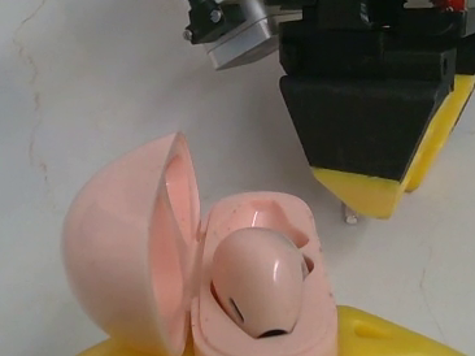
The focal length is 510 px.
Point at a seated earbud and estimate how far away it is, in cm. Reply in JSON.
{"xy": [260, 270], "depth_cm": 6.7}
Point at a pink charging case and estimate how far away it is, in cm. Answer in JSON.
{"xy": [139, 248], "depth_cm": 6.1}
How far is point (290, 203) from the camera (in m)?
0.091
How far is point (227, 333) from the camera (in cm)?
6.5
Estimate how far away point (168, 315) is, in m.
0.065
